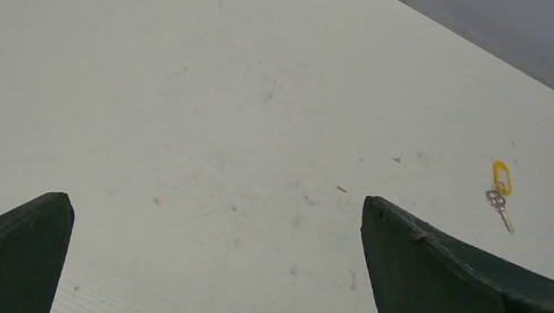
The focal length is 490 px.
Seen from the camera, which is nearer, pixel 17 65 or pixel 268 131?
pixel 17 65

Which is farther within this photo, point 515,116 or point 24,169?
point 515,116

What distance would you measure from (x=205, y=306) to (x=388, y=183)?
250 mm

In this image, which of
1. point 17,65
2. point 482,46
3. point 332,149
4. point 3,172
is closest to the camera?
point 3,172

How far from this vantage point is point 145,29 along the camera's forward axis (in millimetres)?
506

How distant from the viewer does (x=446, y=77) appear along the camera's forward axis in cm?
68.6

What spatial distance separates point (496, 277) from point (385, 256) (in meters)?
0.042

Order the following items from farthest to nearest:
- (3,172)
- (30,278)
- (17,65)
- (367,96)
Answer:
(367,96)
(17,65)
(3,172)
(30,278)

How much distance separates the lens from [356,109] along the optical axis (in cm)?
58.2

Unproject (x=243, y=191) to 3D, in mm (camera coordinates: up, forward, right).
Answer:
(-33, 464, -33)

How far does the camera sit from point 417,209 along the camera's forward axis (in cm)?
54.9

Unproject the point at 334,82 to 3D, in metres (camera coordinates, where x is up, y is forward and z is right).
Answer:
(0.087, 0.589, 0.066)

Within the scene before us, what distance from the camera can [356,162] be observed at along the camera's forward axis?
54.3cm

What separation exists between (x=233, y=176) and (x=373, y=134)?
190 millimetres

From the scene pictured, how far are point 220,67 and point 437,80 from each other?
312 millimetres

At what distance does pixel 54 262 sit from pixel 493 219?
0.555 m

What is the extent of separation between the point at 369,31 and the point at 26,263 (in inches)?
24.13

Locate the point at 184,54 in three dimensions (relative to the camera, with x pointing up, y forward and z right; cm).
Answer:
(10.8, 51.3, -9.9)

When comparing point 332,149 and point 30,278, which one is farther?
point 332,149

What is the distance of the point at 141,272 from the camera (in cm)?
38.8

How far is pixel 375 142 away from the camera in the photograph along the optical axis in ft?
1.868

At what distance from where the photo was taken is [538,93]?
30.08 inches

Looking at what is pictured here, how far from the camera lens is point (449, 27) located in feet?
2.528
